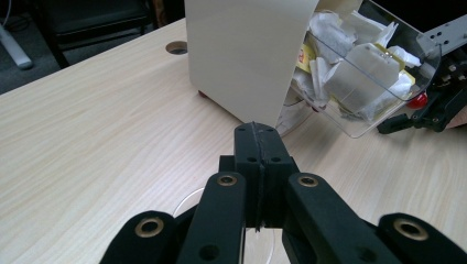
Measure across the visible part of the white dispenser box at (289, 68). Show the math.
True size ~ 27.8 cm
Endpoints: (189, 68), (435, 68)
Apparent size = 435 - 189 = 246 px
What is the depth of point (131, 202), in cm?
26.0
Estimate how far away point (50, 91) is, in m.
0.364
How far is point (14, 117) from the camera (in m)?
0.327
